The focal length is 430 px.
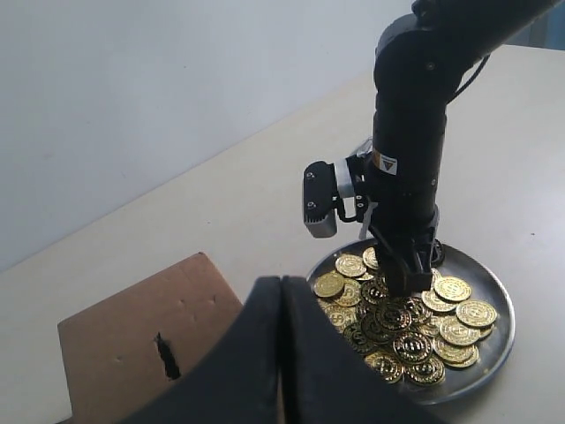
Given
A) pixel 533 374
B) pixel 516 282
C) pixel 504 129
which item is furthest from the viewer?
pixel 504 129

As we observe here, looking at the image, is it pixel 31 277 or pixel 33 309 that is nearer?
pixel 33 309

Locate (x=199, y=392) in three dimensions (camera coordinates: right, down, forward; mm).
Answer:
(-12, 30, 65)

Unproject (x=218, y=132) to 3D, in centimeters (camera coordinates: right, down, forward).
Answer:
(-10.8, -10.5, 75.6)

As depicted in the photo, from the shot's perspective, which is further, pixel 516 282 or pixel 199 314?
pixel 516 282

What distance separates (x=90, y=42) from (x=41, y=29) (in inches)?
2.29

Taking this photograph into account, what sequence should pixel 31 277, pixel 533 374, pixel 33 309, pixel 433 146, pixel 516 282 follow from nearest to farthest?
pixel 433 146, pixel 533 374, pixel 516 282, pixel 33 309, pixel 31 277

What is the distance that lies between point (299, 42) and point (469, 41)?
574 mm

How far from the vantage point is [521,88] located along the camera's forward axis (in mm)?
759

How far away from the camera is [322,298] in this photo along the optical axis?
451 millimetres

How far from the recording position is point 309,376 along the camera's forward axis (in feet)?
0.233

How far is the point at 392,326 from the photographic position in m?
0.397

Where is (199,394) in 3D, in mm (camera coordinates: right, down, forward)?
(-12, 30, 64)

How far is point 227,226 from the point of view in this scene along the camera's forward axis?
1.959 ft

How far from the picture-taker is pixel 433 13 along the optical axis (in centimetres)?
26.4

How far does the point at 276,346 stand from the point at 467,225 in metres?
0.480

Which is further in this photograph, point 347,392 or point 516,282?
point 516,282

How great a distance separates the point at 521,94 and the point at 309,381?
2.661 ft

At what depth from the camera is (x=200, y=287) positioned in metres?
0.363

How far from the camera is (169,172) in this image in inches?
28.50

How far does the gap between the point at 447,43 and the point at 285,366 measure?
23.7 centimetres

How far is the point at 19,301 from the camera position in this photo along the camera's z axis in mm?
551
